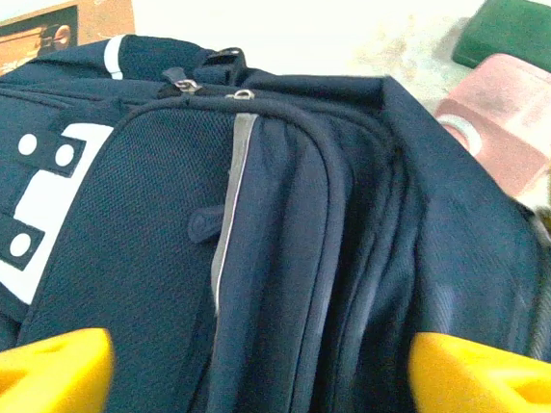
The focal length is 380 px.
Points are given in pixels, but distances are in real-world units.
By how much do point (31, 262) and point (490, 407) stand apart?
224 millimetres

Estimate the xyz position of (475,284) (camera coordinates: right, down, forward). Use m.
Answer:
(0.053, 0.021, 0.103)

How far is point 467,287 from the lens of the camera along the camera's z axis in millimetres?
102

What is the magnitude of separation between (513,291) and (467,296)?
13 millimetres

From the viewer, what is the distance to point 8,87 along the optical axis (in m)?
0.272

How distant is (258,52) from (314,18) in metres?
0.071

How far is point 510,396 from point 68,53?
32.0cm

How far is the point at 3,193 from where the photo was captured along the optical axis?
0.752ft

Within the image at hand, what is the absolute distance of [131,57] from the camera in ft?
0.850

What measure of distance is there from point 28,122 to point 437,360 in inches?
11.06

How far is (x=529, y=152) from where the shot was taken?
0.235 metres

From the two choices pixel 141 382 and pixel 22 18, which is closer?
pixel 141 382

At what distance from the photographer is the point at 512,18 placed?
0.323 metres

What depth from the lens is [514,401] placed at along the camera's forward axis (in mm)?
62

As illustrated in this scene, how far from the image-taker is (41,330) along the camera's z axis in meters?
0.177

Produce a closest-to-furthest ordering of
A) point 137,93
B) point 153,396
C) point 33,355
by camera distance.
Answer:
point 33,355 < point 153,396 < point 137,93

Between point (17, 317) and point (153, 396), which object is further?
point (17, 317)

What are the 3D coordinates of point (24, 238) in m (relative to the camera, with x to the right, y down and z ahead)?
(-0.147, 0.019, 0.213)

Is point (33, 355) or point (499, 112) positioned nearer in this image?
point (33, 355)

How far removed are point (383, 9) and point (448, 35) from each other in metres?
0.069

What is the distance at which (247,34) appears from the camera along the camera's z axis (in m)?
0.384

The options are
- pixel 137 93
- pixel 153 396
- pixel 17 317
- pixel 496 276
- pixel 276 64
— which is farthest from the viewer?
pixel 276 64

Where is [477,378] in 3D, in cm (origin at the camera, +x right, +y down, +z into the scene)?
(3.7, 3.1, 6.9)
